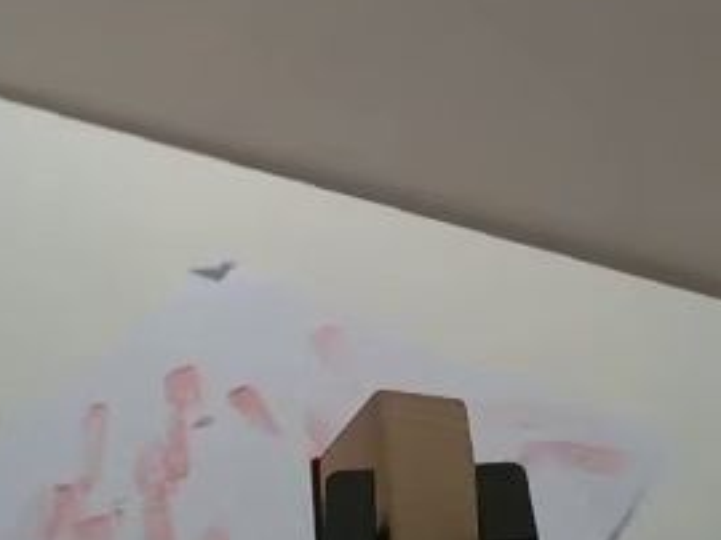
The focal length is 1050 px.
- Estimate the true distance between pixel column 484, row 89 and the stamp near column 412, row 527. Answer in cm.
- 32.6 cm
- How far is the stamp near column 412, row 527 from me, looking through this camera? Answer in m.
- 0.162 m
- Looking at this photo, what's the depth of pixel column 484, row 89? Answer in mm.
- 462 mm
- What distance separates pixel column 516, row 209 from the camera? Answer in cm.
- 48.4 cm
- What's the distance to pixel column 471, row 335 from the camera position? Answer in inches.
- 16.2 in
